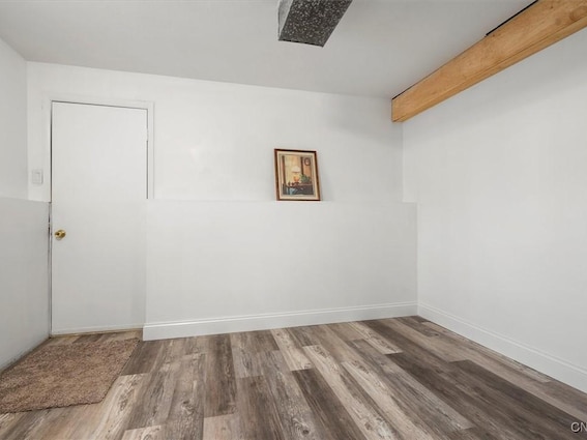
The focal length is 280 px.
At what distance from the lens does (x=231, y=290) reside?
256 cm

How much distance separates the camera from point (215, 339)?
2404mm

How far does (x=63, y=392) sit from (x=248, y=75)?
8.98 ft

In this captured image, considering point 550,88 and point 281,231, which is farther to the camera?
point 281,231

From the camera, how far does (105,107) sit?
2499mm

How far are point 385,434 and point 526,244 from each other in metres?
1.60

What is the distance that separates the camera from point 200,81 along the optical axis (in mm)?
2712

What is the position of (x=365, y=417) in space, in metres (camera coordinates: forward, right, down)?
(1.48, 0.37, 1.01)

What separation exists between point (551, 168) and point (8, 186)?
3.88 metres

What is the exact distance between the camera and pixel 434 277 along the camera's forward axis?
9.41 ft

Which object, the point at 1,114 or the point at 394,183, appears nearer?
the point at 1,114

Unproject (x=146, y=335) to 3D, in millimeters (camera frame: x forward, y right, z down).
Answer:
(2341, -1243, 976)

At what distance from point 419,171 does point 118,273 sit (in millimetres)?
3140

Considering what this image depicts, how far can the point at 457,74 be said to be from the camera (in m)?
2.41

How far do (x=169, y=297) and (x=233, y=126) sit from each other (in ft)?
5.61

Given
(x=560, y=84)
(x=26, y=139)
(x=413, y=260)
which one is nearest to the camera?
(x=560, y=84)

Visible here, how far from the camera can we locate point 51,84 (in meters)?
2.38

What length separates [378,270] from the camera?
9.75ft

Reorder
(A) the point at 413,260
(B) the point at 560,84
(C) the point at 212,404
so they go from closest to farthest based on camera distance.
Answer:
(C) the point at 212,404 → (B) the point at 560,84 → (A) the point at 413,260

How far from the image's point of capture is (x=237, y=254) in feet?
8.46

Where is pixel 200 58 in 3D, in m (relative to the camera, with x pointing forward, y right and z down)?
(2.34, -0.78, -1.35)

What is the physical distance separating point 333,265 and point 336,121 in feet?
5.06
